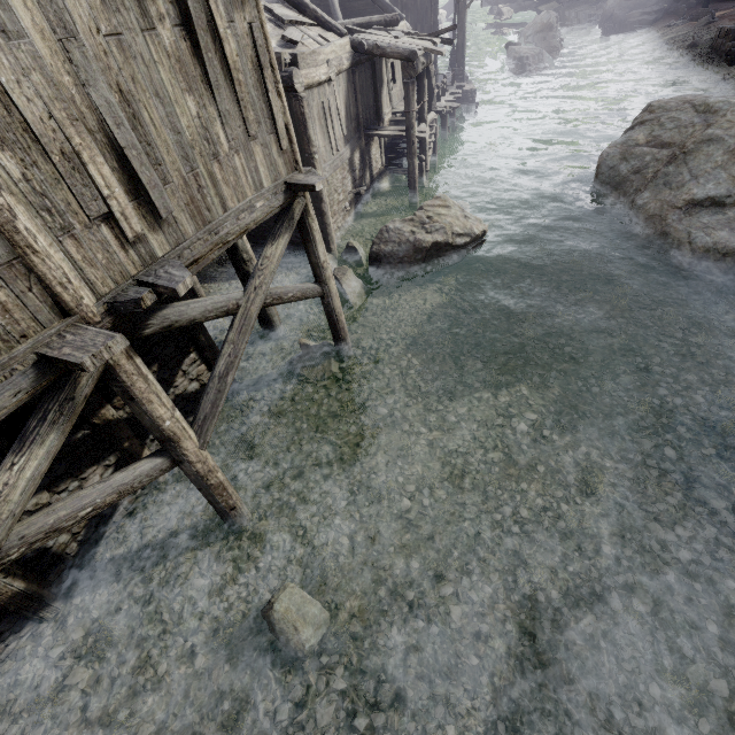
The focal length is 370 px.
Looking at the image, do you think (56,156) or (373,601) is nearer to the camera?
(56,156)

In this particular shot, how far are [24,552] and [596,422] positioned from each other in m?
9.31

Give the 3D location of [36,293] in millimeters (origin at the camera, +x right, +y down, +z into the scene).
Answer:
(-3094, -692, 3432)

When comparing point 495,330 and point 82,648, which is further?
point 495,330

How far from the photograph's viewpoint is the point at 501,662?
5.18 m

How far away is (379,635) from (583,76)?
4228cm

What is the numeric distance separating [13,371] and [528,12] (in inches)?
3841

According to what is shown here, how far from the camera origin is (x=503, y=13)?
63.5 m

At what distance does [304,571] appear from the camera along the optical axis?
625 cm

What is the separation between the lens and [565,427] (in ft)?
25.5

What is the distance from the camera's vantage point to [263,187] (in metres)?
6.04

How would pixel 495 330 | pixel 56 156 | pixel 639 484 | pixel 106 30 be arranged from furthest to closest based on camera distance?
pixel 495 330 > pixel 639 484 > pixel 106 30 > pixel 56 156

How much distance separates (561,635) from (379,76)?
2026 centimetres

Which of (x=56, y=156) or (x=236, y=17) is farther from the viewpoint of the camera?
(x=236, y=17)

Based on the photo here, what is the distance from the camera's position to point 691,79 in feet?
78.6

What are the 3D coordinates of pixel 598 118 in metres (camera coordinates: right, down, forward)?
(14.15, -15.20, 22.47)

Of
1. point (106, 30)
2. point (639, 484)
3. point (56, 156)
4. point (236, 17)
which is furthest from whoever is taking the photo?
point (639, 484)

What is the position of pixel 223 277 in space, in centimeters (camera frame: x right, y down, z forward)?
(-488, -305, 1245)

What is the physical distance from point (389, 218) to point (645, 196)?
8.97 meters

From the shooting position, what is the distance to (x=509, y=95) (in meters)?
29.6

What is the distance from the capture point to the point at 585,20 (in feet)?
162

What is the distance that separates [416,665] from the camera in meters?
5.25

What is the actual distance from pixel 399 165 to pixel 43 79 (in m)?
17.0
